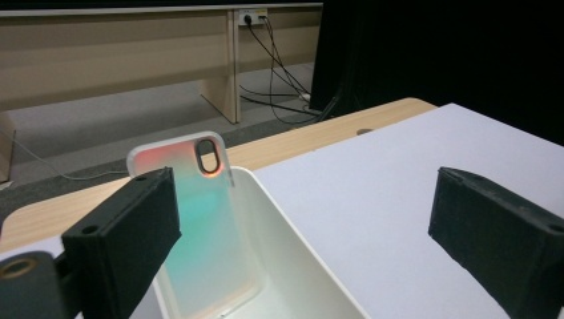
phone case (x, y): (200, 219)
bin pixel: (299, 265)
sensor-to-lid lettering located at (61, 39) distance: No lid lettering visible
